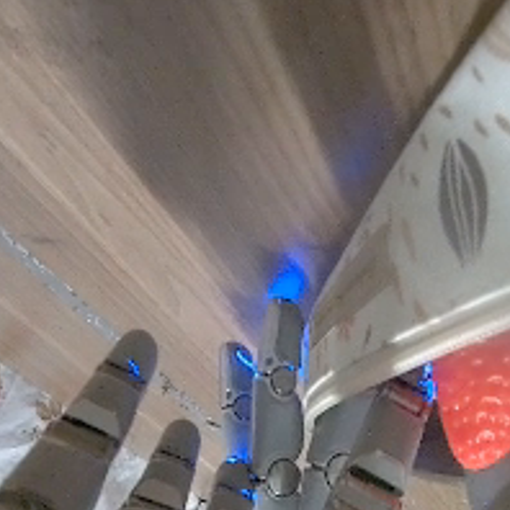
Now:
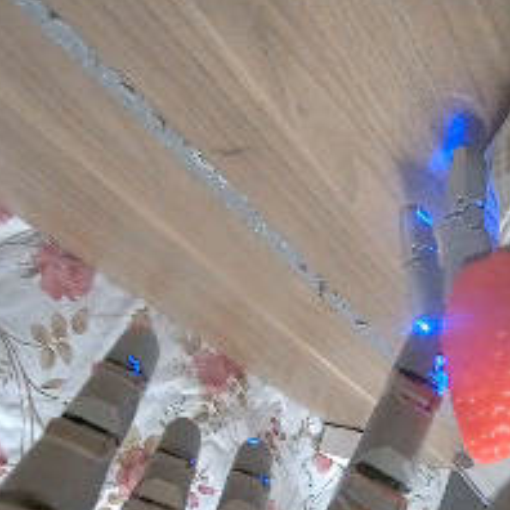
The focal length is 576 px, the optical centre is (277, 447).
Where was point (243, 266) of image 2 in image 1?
[84, 349]
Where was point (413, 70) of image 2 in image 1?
[208, 207]
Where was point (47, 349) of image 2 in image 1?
out of view
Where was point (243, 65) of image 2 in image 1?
[30, 158]
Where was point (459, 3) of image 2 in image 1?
[240, 153]
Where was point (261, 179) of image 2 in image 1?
[79, 273]
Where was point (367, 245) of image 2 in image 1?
[201, 358]
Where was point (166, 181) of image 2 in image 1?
out of view
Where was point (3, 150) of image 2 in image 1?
out of view
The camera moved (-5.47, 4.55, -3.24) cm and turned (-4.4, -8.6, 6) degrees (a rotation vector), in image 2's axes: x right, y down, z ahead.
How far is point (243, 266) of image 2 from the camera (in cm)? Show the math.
Match in image 1: (84, 349)
Lens distortion: small, but non-square pixels can throw off triangulation
Depth ≈ 44.6 cm
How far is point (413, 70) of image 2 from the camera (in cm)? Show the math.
Match in image 1: (208, 207)
Lens distortion: small, but non-square pixels can throw off triangulation
Depth ≈ 22.0 cm
